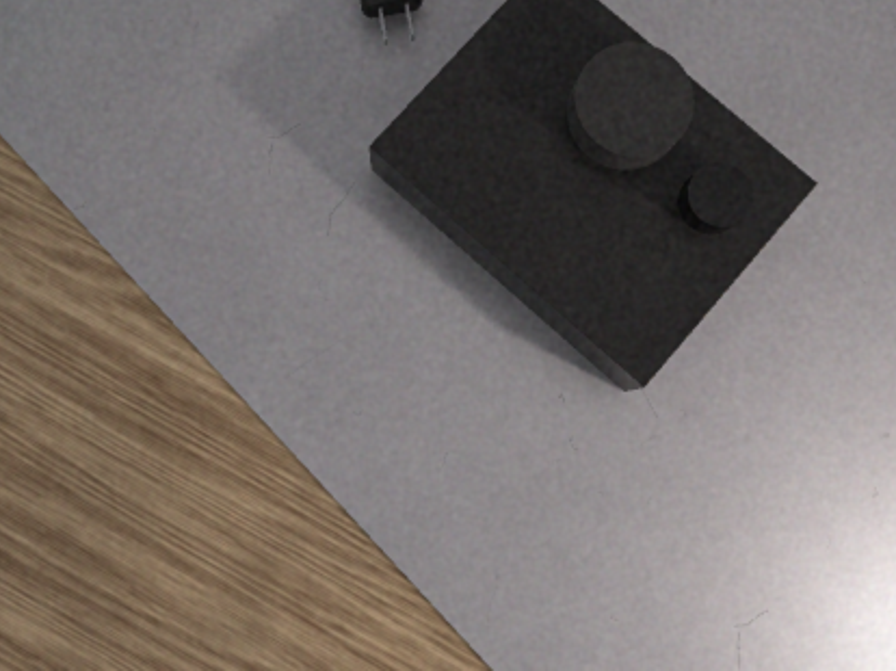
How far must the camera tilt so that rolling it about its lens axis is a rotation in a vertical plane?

roughly 83°

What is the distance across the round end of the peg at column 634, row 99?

roughly 5.0 cm

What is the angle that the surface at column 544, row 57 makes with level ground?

roughly 0°

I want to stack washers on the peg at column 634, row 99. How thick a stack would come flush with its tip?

roughly 2.0 cm

